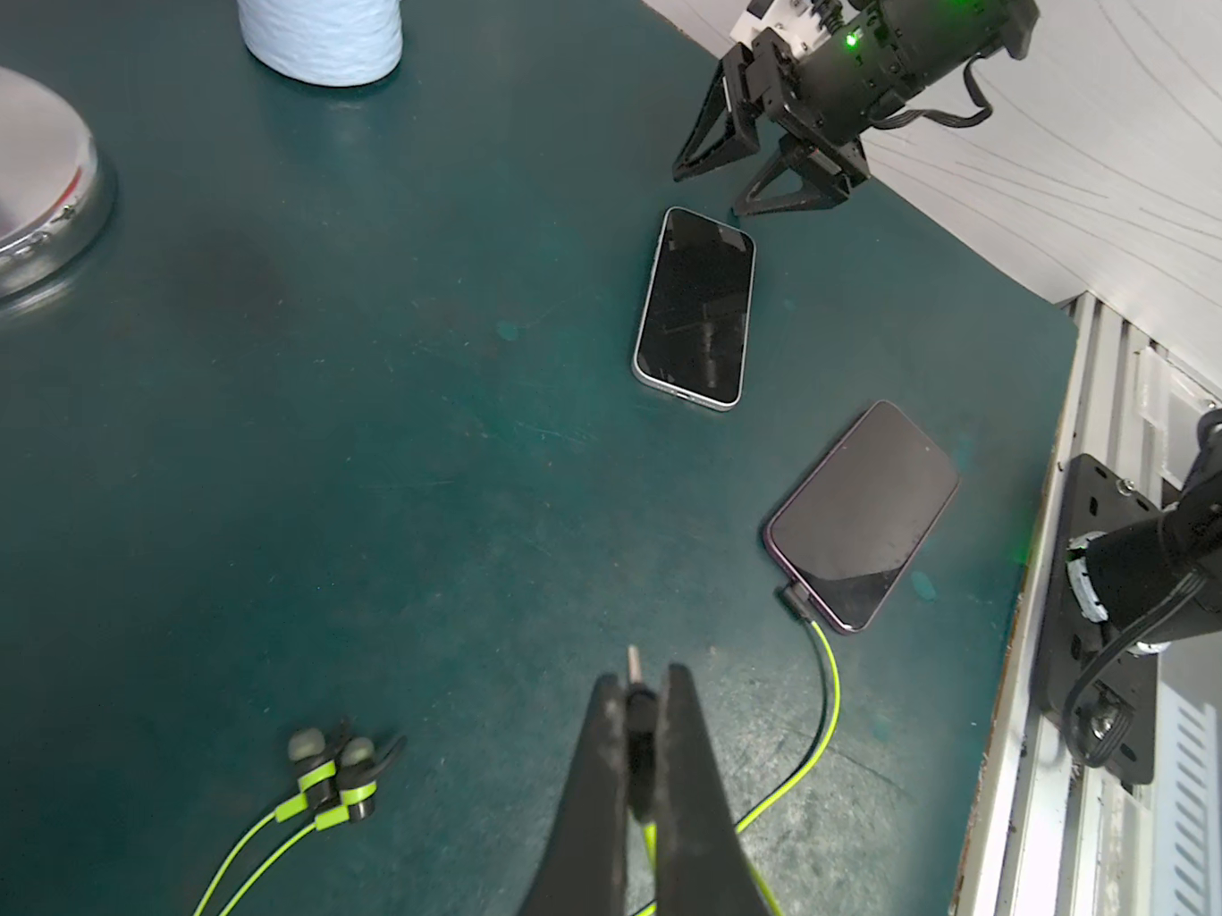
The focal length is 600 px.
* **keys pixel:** Not in this picture.
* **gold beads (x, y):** Not in view.
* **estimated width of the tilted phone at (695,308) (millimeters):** 74
